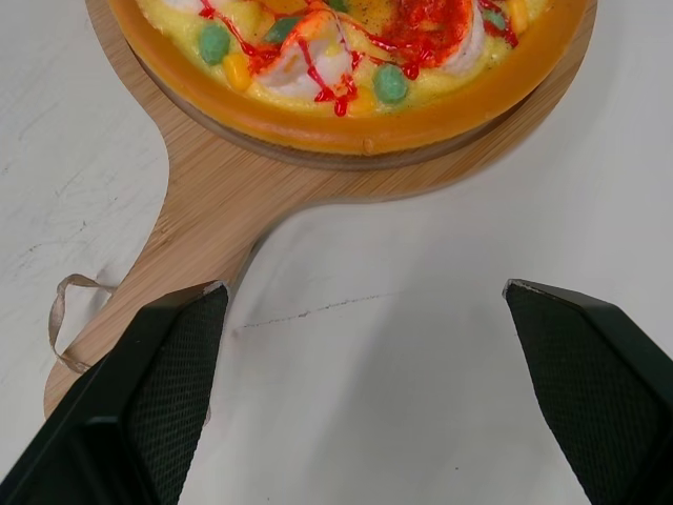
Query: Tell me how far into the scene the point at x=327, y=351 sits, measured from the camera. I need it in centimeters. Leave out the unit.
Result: 13.8
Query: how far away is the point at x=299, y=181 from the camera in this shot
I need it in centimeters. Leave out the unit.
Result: 13.7
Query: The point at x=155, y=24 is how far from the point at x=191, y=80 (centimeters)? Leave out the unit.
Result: 2.3
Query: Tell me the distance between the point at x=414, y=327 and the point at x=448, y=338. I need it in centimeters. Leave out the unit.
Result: 1.2
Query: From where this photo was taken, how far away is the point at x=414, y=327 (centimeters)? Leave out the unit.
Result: 14.0
